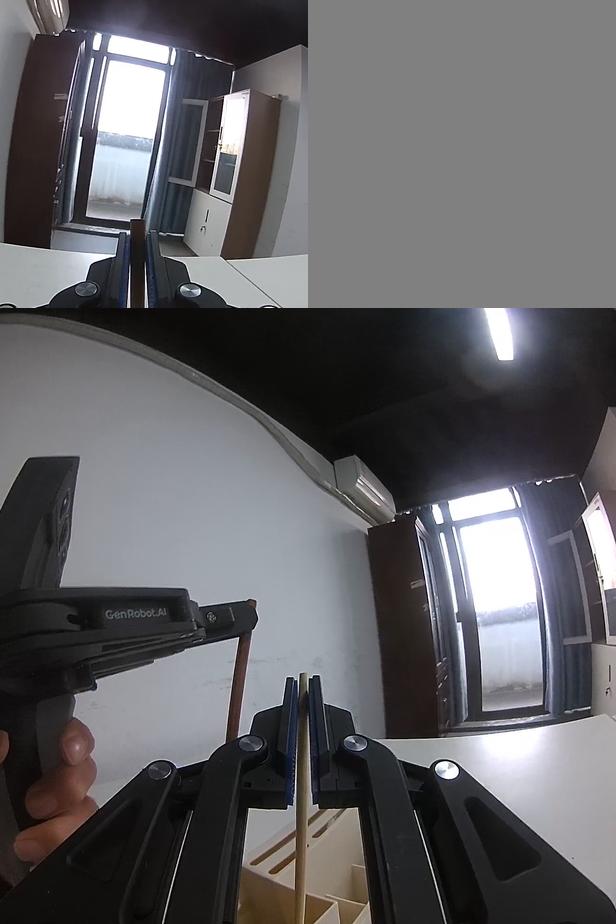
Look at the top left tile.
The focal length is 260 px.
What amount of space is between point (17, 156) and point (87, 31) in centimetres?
183.1

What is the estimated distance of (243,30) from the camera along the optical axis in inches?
109.30

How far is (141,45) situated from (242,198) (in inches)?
90.95

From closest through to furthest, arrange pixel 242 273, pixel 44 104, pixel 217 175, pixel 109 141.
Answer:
pixel 242 273 < pixel 44 104 < pixel 217 175 < pixel 109 141

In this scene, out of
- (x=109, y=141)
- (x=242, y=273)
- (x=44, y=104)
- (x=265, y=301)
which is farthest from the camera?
(x=109, y=141)

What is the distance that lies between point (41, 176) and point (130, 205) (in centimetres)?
155.5

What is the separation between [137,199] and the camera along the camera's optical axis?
11.148ft

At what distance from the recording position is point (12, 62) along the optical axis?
1646mm

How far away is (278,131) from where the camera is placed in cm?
234.6

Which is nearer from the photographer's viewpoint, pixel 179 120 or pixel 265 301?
pixel 265 301

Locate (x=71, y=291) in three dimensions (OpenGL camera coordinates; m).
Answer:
(-0.026, -0.043, -0.071)

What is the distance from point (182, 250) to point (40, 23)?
9.271 feet

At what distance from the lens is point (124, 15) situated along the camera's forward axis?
2696mm

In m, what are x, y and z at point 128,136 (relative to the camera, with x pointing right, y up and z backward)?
(-0.320, 0.221, -3.320)

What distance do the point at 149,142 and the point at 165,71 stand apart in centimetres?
96.1

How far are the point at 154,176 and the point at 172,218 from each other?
1.918 feet

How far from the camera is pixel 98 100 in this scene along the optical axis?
10.370 feet

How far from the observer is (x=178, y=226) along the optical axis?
317.8cm

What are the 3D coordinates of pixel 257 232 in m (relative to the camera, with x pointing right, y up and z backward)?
(1.033, -0.749, -2.350)

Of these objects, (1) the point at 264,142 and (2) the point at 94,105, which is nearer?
(1) the point at 264,142

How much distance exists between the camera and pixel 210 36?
9.837 feet

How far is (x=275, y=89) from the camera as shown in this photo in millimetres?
2457

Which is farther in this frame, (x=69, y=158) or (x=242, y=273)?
(x=69, y=158)
